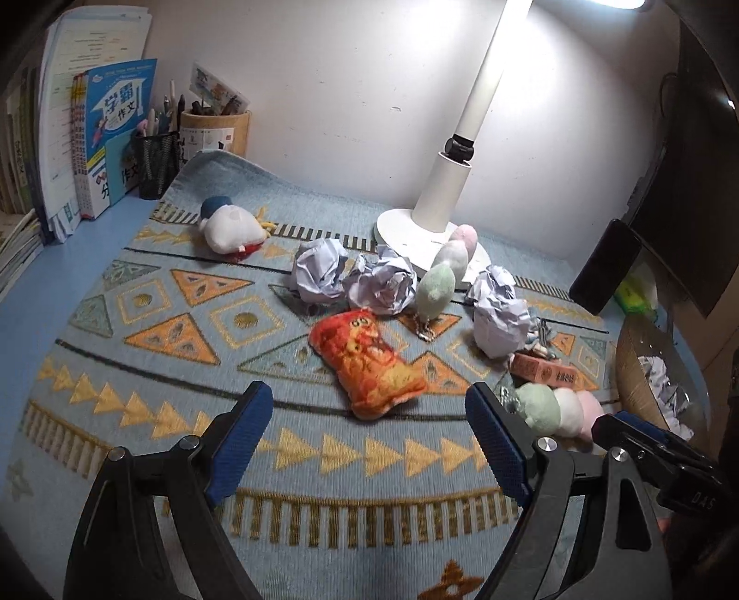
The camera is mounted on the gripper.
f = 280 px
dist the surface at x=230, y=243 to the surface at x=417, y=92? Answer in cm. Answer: ~29.2 centimeters
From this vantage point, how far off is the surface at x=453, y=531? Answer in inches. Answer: Depth: 4.9 inches.
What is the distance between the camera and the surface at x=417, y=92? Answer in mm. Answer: Approximately 281 millimeters.
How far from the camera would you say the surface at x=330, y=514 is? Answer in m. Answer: 0.122 meters.
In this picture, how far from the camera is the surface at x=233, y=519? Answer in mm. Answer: Around 105 millimeters.
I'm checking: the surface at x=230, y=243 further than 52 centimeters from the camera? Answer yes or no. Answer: No
